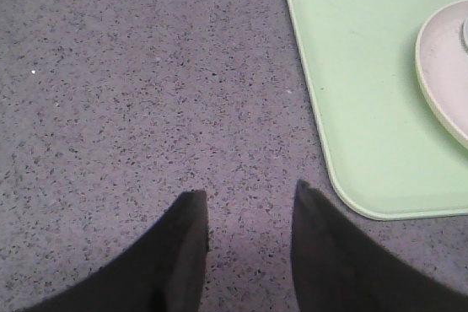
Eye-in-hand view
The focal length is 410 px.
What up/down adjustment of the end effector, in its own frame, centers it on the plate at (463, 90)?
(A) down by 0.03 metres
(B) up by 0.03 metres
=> A
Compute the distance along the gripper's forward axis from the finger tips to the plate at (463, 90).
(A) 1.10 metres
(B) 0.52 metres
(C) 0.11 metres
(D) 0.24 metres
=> D
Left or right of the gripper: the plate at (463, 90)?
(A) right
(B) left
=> A
